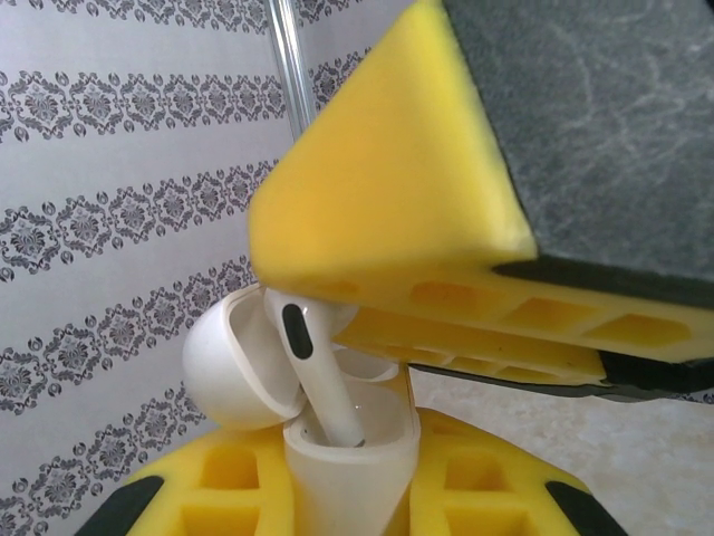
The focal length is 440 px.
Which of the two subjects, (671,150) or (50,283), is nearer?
(671,150)

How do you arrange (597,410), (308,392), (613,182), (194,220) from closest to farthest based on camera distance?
(613,182)
(308,392)
(597,410)
(194,220)

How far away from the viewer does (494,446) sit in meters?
0.072

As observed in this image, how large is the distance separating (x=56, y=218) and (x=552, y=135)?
0.559 m

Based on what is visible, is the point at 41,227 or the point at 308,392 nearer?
the point at 308,392

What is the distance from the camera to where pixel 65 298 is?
1.599ft

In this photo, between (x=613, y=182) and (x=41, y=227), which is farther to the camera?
(x=41, y=227)

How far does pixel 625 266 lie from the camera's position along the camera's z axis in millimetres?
39

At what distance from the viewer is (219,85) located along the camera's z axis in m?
0.653

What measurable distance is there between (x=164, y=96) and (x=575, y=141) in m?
0.644

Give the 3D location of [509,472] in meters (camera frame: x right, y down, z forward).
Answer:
(0.024, 0.030, 0.064)

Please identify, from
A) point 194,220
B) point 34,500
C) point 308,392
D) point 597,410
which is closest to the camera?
point 308,392

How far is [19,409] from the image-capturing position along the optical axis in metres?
0.451

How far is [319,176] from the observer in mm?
56

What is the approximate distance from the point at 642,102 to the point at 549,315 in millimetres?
26

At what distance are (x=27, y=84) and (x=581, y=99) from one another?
58.3cm

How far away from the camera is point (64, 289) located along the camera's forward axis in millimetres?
487

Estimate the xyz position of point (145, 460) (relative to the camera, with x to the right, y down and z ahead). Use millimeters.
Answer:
(-261, 242, 557)

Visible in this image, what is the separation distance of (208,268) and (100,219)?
160 mm

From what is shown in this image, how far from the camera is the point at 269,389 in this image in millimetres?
66

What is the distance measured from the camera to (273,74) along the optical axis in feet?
2.431

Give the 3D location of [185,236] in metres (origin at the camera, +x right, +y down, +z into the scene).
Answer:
(-0.228, -0.049, 0.610)

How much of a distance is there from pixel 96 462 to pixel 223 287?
0.273 meters
